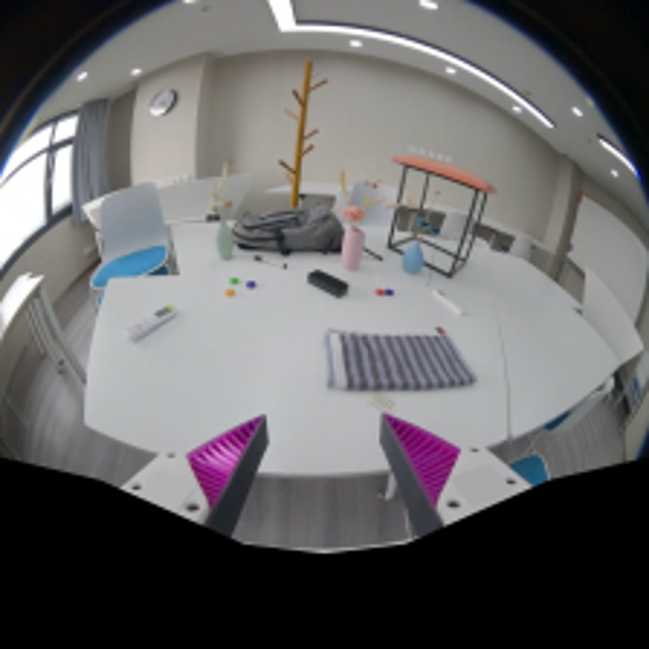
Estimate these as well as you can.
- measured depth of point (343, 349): 58.2 cm.
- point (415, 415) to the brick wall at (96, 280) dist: Brick wall not found.
